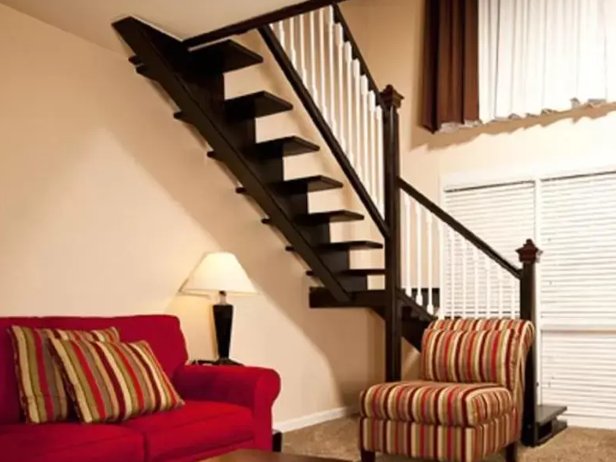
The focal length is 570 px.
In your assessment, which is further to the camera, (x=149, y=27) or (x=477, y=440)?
(x=149, y=27)

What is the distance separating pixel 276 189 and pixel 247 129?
0.40m

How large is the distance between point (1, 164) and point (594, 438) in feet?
12.4

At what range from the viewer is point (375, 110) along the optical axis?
4.45 metres

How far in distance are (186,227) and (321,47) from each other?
1.53 metres

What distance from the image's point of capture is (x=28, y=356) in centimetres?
263

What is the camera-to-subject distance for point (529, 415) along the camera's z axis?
11.1ft

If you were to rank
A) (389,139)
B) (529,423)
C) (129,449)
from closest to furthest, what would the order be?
1. (129,449)
2. (529,423)
3. (389,139)

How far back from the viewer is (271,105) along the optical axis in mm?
3671

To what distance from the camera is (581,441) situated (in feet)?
11.2

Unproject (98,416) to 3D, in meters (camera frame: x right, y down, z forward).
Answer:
(-0.83, 0.78, 2.50)

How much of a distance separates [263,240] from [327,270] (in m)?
0.56

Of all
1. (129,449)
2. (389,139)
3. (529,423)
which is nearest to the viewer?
(129,449)

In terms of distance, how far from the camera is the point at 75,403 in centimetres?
253

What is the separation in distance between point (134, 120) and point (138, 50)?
410 millimetres

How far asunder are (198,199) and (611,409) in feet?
10.8

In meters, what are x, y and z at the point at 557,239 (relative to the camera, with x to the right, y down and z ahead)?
(1.93, 0.06, 4.19)

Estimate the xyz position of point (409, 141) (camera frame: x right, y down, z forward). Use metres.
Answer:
(0.94, -0.79, 5.20)

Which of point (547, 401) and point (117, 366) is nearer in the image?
point (117, 366)

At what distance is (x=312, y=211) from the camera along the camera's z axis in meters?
4.79

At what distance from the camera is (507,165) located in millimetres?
4548

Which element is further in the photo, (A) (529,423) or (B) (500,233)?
(B) (500,233)

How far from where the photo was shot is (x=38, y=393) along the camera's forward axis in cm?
256
